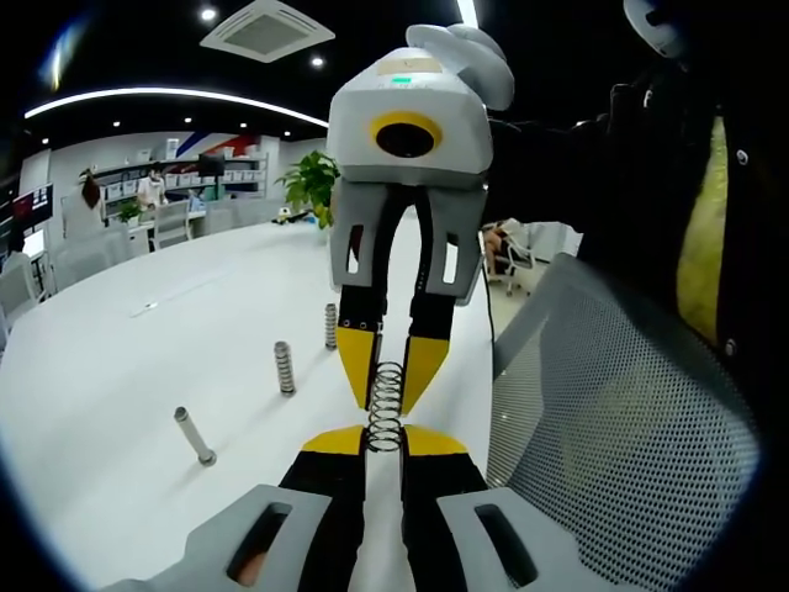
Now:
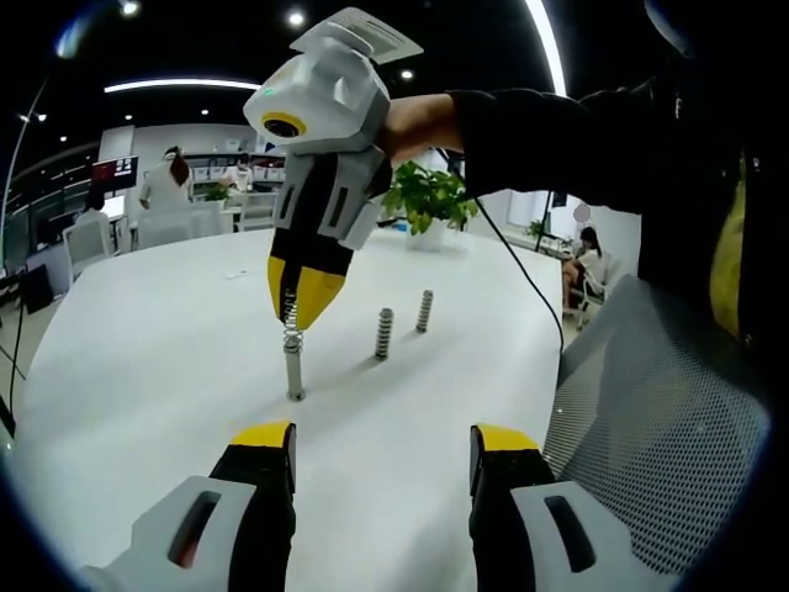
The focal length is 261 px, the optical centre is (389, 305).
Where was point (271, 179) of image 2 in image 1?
[183, 185]
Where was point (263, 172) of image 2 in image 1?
[175, 179]
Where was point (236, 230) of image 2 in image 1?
[151, 247]
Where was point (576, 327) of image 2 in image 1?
[505, 292]
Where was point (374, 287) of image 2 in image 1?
[280, 299]
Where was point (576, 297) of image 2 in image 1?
[502, 264]
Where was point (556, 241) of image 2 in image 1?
hidden
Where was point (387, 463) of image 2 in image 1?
hidden
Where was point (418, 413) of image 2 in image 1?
hidden
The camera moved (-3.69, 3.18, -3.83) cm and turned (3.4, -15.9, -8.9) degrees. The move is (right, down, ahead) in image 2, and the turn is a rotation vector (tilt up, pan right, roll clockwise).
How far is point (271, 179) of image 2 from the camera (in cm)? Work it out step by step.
In image 1: (183, 185)
Lens distortion: too large to triangulate
Depth ≈ 458.9 cm
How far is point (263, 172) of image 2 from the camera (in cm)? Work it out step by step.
In image 1: (175, 179)
Lens distortion: too large to triangulate
Depth ≈ 442.0 cm
